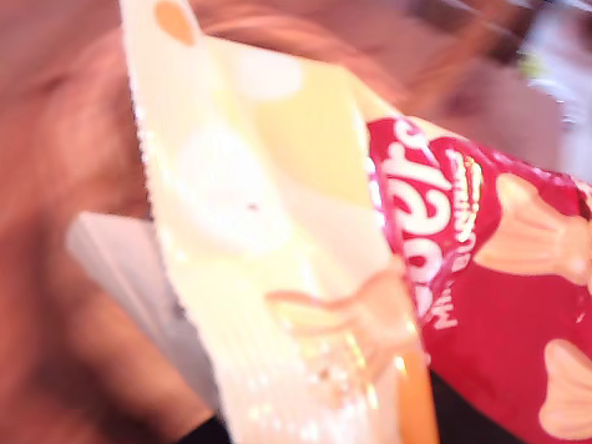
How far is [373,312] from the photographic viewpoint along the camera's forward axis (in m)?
0.085

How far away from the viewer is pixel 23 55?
0.418 m

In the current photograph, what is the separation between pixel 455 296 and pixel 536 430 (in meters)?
0.040

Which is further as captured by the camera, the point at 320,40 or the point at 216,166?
the point at 320,40

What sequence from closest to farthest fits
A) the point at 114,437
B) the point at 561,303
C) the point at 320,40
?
the point at 561,303, the point at 114,437, the point at 320,40

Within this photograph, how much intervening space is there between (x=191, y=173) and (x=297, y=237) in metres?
0.019

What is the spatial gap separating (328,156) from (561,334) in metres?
0.094

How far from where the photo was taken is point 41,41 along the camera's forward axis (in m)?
0.429

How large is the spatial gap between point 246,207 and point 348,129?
0.088ft

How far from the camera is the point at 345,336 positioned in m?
0.080

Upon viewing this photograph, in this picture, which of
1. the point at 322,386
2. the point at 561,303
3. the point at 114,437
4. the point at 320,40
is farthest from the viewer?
the point at 320,40

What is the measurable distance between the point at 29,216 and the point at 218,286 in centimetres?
31.3

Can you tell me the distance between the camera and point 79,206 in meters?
0.366

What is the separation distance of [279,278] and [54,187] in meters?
0.325

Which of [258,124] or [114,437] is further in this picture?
[114,437]

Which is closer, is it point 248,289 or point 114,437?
point 248,289

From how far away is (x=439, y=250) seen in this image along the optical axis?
12.8cm

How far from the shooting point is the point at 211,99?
0.298 feet

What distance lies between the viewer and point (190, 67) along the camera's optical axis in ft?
0.302

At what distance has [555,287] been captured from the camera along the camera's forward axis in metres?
0.150

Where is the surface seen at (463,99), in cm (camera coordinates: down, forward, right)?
(-11.8, 54.0, 16.1)

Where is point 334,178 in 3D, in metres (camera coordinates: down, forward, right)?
(-0.007, 0.094, 0.006)

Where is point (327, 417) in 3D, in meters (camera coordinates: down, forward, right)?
(0.025, 0.071, 0.004)
